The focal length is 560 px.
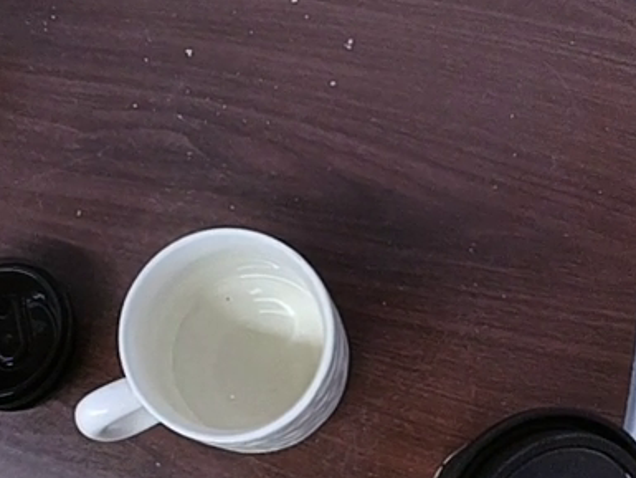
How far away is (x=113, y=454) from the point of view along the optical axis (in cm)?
28.6

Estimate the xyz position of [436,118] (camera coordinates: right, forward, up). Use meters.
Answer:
(0.076, 0.346, 0.077)

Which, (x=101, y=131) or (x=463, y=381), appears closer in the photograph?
(x=463, y=381)

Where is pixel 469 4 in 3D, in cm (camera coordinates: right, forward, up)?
(11.2, 37.9, 17.2)

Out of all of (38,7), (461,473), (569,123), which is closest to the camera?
(461,473)

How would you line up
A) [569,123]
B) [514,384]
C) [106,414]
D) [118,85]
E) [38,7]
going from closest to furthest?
[106,414] < [514,384] < [569,123] < [118,85] < [38,7]

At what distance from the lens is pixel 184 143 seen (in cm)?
35.0

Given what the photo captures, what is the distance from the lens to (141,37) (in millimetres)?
384

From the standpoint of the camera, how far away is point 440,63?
36.1 cm

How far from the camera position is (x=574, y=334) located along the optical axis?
0.971ft

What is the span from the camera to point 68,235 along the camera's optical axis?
13.11 inches

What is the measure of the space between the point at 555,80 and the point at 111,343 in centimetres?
33.4

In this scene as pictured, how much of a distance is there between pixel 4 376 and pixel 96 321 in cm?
6.5

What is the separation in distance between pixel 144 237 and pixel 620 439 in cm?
27.5

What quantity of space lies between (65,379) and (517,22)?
0.387 metres

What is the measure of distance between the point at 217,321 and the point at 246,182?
0.090 m

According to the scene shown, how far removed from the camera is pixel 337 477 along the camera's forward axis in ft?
0.912

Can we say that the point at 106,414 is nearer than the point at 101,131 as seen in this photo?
Yes

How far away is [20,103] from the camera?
372 mm

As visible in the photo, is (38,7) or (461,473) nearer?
(461,473)

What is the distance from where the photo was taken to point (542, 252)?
0.313 m

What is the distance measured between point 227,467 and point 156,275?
11.8cm

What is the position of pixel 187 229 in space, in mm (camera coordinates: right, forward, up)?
(-78, 330, 6)
